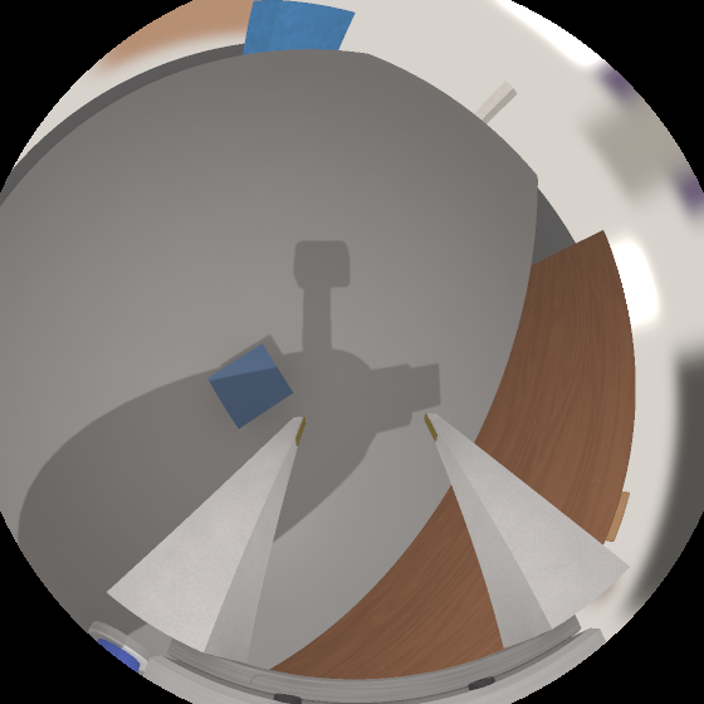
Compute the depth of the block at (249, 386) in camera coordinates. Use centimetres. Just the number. 12.4
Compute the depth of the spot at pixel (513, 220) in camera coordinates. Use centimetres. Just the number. 31.5
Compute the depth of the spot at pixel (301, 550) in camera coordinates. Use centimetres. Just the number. 13.4
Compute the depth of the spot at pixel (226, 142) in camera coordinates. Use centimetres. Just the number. 16.7
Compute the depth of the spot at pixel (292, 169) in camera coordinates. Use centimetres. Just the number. 18.5
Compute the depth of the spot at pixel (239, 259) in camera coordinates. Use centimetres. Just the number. 15.6
